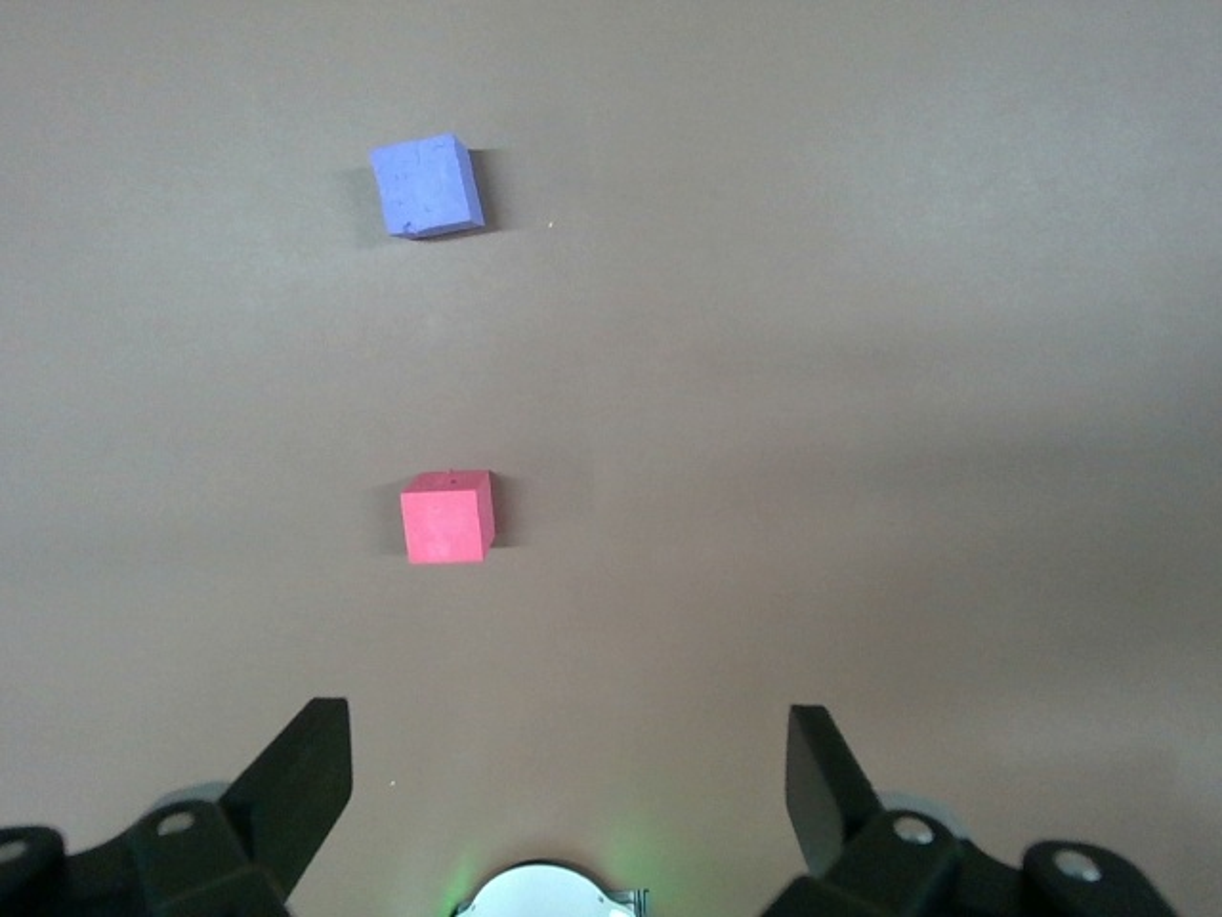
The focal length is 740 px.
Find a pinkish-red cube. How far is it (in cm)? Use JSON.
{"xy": [447, 505], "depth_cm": 57.7}
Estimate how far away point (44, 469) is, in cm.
62.6
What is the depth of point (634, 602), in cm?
66.0
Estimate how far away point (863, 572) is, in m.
0.654
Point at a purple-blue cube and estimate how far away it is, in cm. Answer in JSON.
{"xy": [426, 180], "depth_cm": 51.8}
